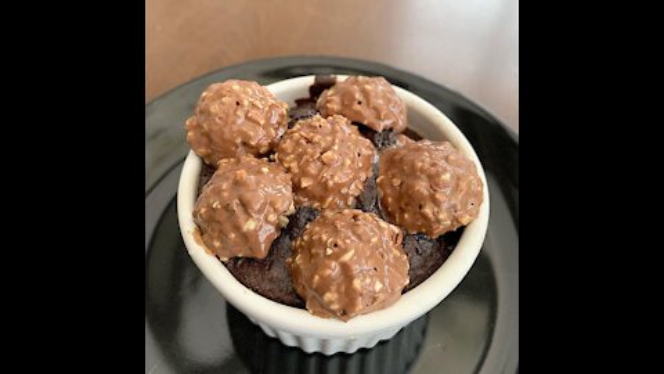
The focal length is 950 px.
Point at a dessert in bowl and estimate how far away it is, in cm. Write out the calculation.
Location: (329, 207)
Edges: (183, 171), (482, 243)
Apparent size = √((482 − 183)² + (243 − 171)²) = 308 px
Real size ≈ 9.4 cm
Distance = focal length × real size ÷ apparent size = 950 × 9.4 ÷ 308 = 29.0 cm
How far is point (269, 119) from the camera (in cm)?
30.5
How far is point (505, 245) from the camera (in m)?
0.35
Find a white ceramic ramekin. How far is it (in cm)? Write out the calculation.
Location: (365, 323)
Edges: (219, 290), (487, 207)
Apparent size = √((487 − 219)² + (290 − 207)²) = 281 px
Real size ≈ 8.5 cm
Distance = focal length × real size ÷ apparent size = 950 × 8.5 ÷ 281 = 28.7 cm
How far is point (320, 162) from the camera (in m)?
0.29
